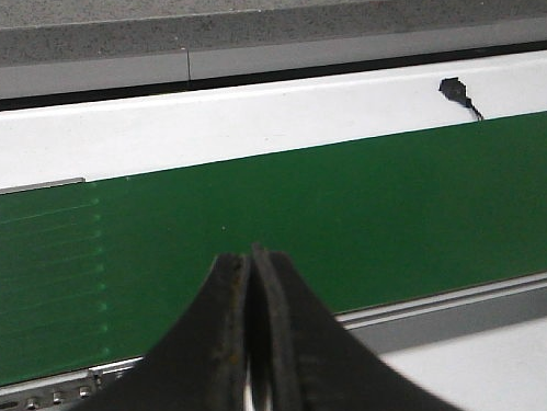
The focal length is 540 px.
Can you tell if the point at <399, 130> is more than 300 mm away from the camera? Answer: Yep.
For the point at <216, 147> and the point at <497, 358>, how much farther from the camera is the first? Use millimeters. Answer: 128 mm.
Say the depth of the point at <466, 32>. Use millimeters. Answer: 632 mm.
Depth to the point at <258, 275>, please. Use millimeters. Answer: 111 mm.
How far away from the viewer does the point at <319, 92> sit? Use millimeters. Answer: 602 mm.
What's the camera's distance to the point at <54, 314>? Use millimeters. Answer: 335 mm.
